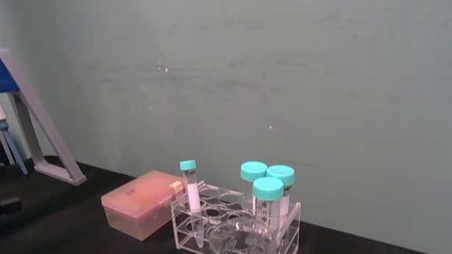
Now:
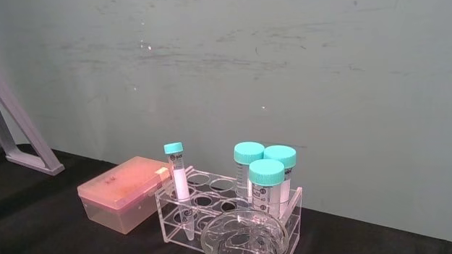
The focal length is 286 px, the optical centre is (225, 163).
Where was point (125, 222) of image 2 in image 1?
[142, 229]
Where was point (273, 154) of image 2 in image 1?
[274, 173]
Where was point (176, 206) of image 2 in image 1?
[188, 216]
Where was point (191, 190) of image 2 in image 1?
[202, 202]
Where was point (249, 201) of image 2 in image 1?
[253, 214]
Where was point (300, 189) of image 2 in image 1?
[298, 204]
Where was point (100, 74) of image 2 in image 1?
[119, 93]
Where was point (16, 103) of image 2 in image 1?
[48, 120]
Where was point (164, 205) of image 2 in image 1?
[178, 215]
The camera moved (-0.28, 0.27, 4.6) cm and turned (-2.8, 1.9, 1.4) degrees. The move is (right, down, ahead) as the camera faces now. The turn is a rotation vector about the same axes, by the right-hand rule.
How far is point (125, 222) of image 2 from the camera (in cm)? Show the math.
In image 1: (142, 229)
Lens distortion: small
Corrected for the turn = (142, 229) rotated by (2.8, -1.9, -1.4) degrees = (134, 217)
Shift in x = 134 - 125 = 9 px, too small to triangulate
Depth ≈ 37.1 cm
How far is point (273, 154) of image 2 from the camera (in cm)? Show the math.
In image 1: (274, 173)
Lens distortion: small
Corrected for the turn = (274, 173) rotated by (2.8, -1.9, -1.4) degrees = (264, 158)
Shift in x = 264 - 273 = -9 px, too small to triangulate
Depth ≈ 29.0 cm
